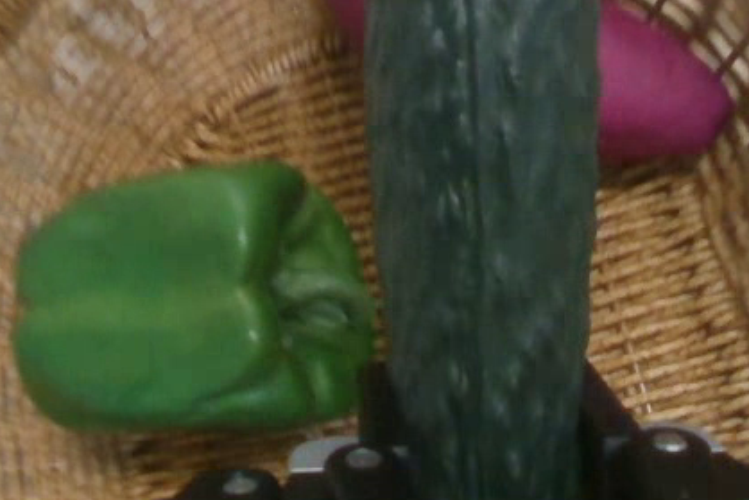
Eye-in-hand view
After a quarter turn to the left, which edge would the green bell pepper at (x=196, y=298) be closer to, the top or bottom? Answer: Bottom
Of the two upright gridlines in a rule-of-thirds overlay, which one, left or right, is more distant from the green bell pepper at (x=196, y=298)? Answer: Right
